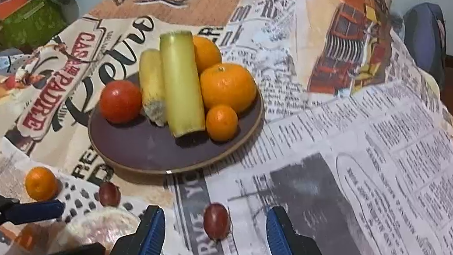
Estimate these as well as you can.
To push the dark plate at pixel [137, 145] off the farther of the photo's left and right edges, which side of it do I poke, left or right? left
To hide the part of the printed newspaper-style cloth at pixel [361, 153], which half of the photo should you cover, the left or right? right
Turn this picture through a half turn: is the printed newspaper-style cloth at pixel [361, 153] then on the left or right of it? left
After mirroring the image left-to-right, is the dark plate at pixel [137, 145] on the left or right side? right
